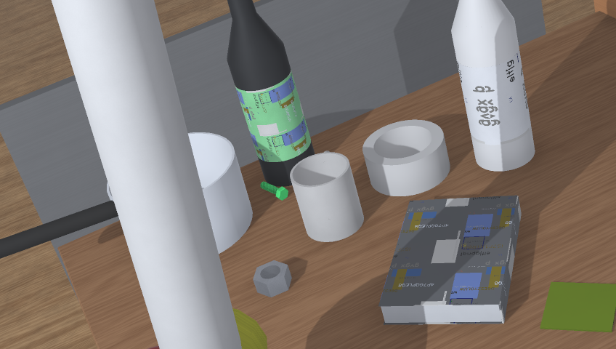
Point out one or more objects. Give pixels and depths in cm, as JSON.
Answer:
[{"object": "tile", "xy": [580, 307], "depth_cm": 111.0}, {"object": "bolt", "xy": [275, 190], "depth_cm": 142.3}]

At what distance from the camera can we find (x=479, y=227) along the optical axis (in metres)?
1.223

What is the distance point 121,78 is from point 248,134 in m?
0.964

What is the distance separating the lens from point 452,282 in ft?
3.784

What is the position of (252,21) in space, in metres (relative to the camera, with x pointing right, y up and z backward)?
(-0.069, 0.191, -1.343)

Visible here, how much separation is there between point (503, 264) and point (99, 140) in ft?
1.705

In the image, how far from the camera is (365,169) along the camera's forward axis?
1434 millimetres

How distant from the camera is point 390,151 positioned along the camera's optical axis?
142.2 centimetres

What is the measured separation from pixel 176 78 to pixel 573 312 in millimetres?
773

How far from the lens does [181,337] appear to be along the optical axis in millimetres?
905

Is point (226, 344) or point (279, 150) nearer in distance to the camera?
point (226, 344)

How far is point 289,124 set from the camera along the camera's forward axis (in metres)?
1.402

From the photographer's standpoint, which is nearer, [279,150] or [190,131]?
[279,150]

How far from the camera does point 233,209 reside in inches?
53.17

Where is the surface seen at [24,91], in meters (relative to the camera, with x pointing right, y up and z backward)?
(-1.111, 0.326, -4.206)

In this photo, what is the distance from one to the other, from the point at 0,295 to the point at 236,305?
6.449 feet

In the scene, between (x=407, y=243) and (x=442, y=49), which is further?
(x=442, y=49)

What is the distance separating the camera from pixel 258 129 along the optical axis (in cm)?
140.5
